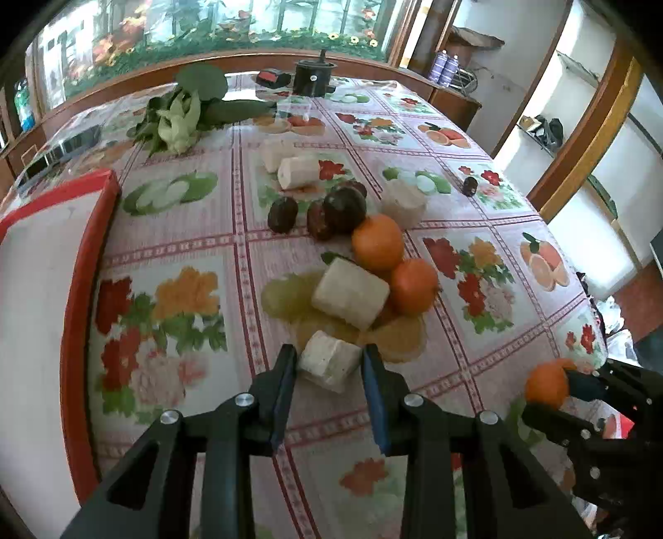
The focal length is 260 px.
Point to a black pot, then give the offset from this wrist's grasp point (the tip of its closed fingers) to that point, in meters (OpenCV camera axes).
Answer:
[312, 76], offset (-0.024, -0.363, 0.169)

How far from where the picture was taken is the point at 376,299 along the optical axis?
0.421 feet

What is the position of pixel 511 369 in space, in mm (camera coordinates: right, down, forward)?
(137, 63, 148)

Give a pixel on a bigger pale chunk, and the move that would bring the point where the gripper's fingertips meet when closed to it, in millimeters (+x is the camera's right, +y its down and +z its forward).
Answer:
(350, 292), offset (11, -31, -3)

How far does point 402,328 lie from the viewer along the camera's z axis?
0.149 m

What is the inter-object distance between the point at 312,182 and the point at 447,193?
149mm

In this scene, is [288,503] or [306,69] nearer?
[288,503]

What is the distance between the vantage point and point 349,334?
0.141 m

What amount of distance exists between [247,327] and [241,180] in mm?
125

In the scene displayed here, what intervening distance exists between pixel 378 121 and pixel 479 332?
0.315 meters

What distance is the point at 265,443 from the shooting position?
65 mm

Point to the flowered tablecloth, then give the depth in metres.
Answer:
[186,248], 0.146 metres

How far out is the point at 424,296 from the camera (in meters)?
0.136

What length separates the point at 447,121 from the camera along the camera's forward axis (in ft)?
1.165

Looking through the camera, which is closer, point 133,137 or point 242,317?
point 242,317

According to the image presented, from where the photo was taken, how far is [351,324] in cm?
13.6

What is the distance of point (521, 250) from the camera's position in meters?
0.216

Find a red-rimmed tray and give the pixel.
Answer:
[83, 291]

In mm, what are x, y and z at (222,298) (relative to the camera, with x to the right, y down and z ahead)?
(-60, 7, 136)

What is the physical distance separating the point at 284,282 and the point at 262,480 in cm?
11.0

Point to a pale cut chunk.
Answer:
[329, 365]

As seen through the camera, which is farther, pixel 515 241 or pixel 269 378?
pixel 515 241
